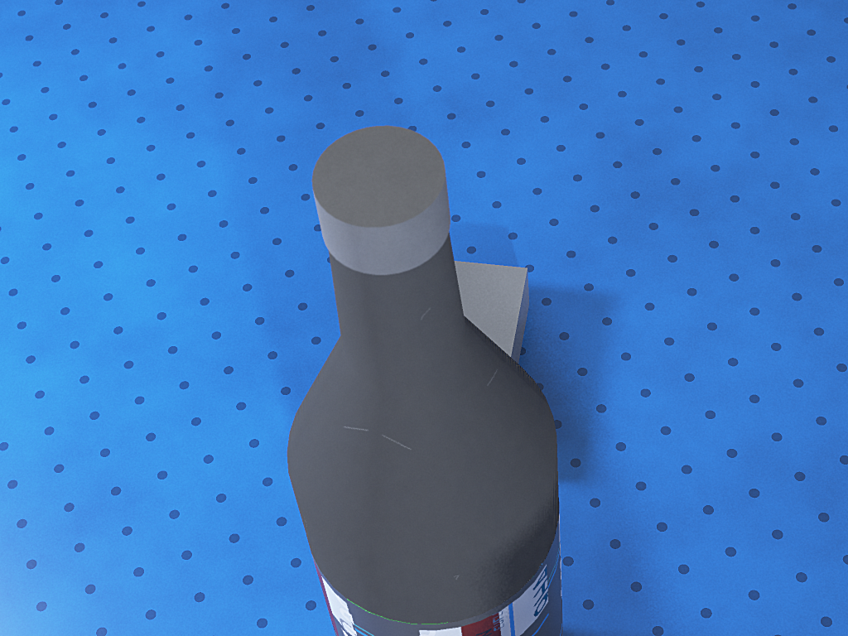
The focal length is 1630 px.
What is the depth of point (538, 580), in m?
0.48
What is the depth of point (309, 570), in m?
0.65
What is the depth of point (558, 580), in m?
0.51
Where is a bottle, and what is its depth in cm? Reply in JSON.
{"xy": [419, 422], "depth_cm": 41.1}
